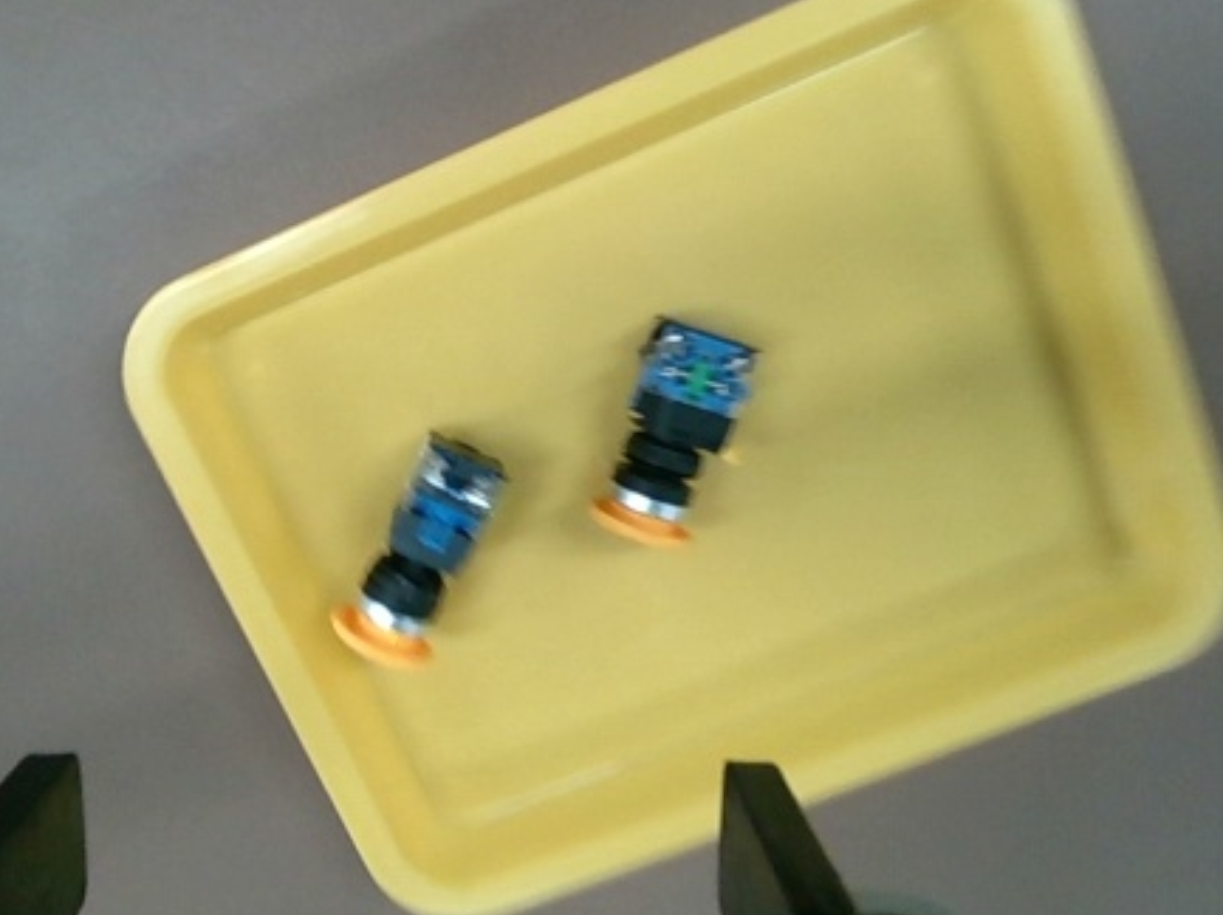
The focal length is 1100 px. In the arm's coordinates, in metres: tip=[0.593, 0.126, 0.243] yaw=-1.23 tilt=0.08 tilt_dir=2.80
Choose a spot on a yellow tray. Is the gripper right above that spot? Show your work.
Yellow tray: pixel (933, 105)
Going straight down, the gripper lands at: (481, 448)
Offset right in the picture ≈ 0.156 m
Offset up in the picture ≈ 0.117 m
Picture right, in the arm's axes = (cos(yaw), sin(yaw)) = (cos(-1.23), sin(-1.23)) = (0.334, -0.942)
Picture up, in the arm's axes = (-sin(yaw), cos(yaw)) = (0.942, 0.334)
Move = offset right · picture right + offset up · picture up = 0.156 · (0.334, -0.942) + 0.117 · (0.942, 0.334) = (0.162, -0.108) m
New position = tip + move = (0.593, 0.126) + (0.162, -0.108) = (0.755, 0.018) m
Length of the move = √(0.162² + (-0.108)²) = 0.195 m
Lined up (within 0.02 m)? 0.195 ≥ 0.02, so no
